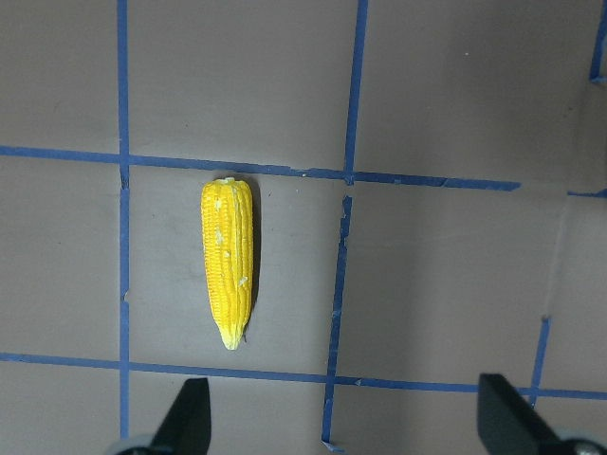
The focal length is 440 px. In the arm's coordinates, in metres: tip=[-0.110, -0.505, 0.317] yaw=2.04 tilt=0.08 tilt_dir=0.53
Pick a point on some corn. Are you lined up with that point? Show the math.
Corn: pixel (226, 201)
Going straight down, the gripper lands at: (316, 227)
Error right in the image ≈ -0.087 m
Error up in the image ≈ 0.036 m
Image right, in the arm's axes = (cos(yaw), sin(yaw)) = (cos(2.04), sin(2.04)) = (-0.452, 0.892)
Image up, in the arm's axes = (-sin(yaw), cos(yaw)) = (-0.892, -0.452)
Move = error right × image right + error up × image up = -0.087 × (-0.452, 0.892) + 0.036 × (-0.892, -0.452) = (0.007, -0.094) m
Goal = tip + move = (-0.110, -0.505) + (0.007, -0.094) = (-0.103, -0.599) m
Distance to move = √(0.007² + (-0.094)²) = 0.094 m
Lined up (within 0.02 m)? 0.094 ≥ 0.02, so no
